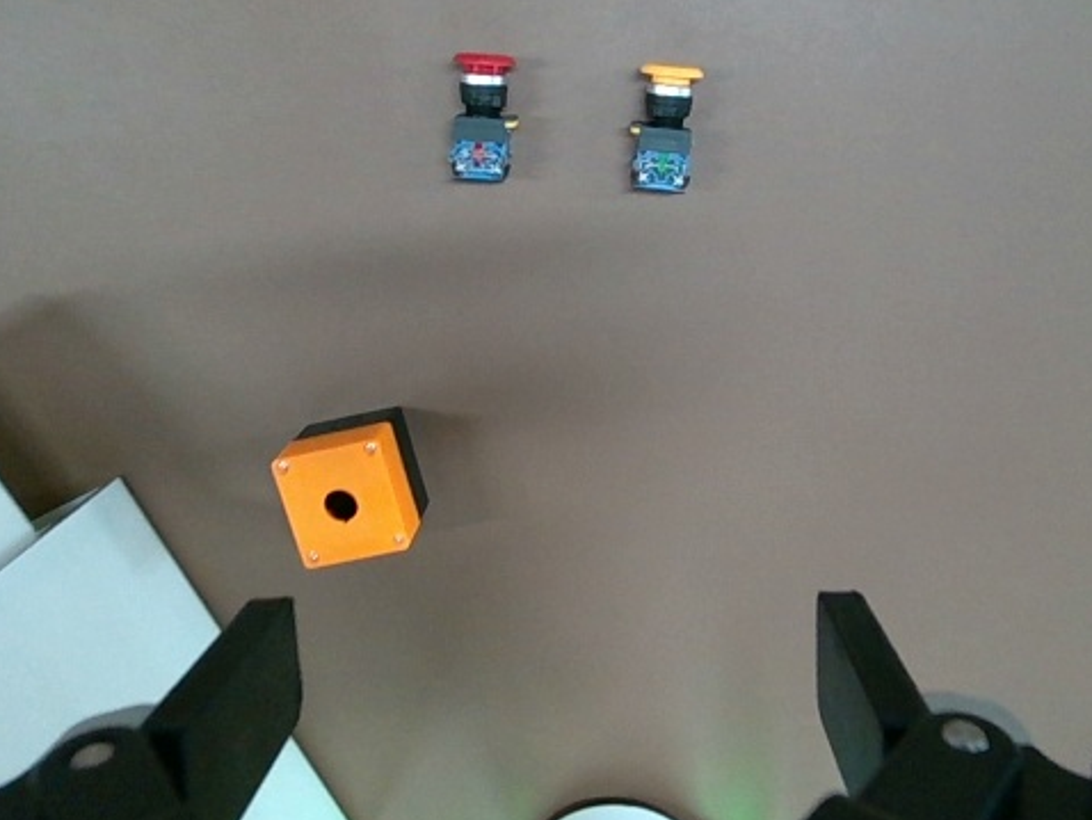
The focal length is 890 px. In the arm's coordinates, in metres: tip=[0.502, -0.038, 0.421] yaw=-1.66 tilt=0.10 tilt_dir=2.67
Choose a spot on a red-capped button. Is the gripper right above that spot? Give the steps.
Red-capped button: pixel (476, 62)
Going straight down, the gripper lands at: (616, 243)
Error right in the image ≈ -0.084 m
Error up in the image ≈ 0.116 m
Image right, in the arm's axes = (cos(yaw), sin(yaw)) = (cos(-1.66), sin(-1.66)) = (-0.089, -0.996)
Image up, in the arm's axes = (-sin(yaw), cos(yaw)) = (0.996, -0.089)
Move = error right · image right + error up · image up = -0.084 · (-0.089, -0.996) + 0.116 · (0.996, -0.089) = (0.123, 0.073) m
New position = tip + move = (0.502, -0.038) + (0.123, 0.073) = (0.625, 0.035) m
Length of the move = √(0.123² + 0.073²) = 0.143 m
Lined up (within 0.02 m)? 0.143 ≥ 0.02, so no
